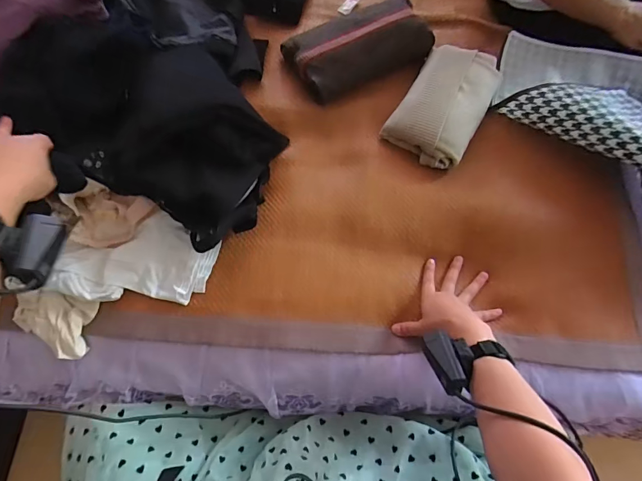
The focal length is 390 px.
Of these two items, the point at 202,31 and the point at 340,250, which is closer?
the point at 340,250

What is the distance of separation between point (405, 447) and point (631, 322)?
382 mm

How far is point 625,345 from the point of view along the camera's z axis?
1.881 ft

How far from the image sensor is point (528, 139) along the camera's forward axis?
2.226ft

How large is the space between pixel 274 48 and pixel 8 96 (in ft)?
1.49

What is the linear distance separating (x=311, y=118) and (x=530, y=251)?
17.12 inches

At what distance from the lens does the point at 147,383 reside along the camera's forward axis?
61.0 cm

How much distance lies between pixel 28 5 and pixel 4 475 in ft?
3.43

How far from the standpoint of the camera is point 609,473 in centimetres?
105.5

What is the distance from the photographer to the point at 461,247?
0.64 m

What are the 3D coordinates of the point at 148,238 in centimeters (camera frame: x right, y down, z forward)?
(-27.0, -0.3, 61.9)

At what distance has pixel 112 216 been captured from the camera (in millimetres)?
618

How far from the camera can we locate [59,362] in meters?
0.60

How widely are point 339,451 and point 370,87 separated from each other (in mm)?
610

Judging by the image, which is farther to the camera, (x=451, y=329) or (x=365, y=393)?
(x=365, y=393)

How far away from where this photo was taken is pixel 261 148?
2.187 ft

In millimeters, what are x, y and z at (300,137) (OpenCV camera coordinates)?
(-37, -187, 716)

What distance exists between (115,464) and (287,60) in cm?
71.6

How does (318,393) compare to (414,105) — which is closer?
(318,393)

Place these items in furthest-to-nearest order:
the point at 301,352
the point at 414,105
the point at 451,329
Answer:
1. the point at 414,105
2. the point at 301,352
3. the point at 451,329

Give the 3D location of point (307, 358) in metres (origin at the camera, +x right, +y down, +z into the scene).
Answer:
(-0.019, 0.171, 0.574)

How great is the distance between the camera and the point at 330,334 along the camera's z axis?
57.9cm

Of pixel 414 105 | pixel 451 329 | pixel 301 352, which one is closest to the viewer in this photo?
pixel 451 329
